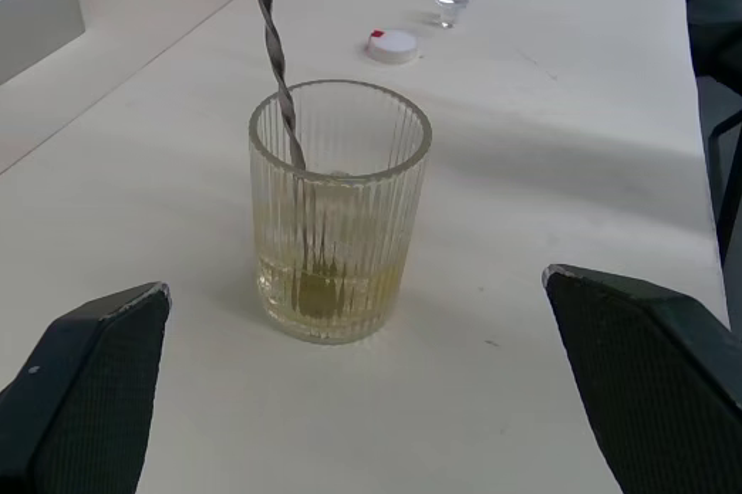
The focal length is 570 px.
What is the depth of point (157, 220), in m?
0.302
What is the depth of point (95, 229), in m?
0.298
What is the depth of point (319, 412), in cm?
22.4
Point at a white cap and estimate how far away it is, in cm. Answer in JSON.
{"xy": [387, 46], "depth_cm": 43.7}
